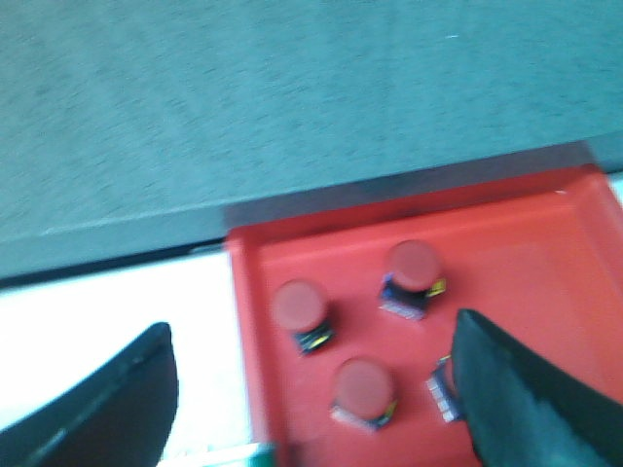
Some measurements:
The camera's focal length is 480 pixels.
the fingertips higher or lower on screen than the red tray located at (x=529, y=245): lower
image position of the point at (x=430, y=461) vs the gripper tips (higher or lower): lower
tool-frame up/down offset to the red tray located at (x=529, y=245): 0.094 m down
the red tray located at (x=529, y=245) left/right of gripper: right
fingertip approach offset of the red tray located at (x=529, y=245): 0.286 m
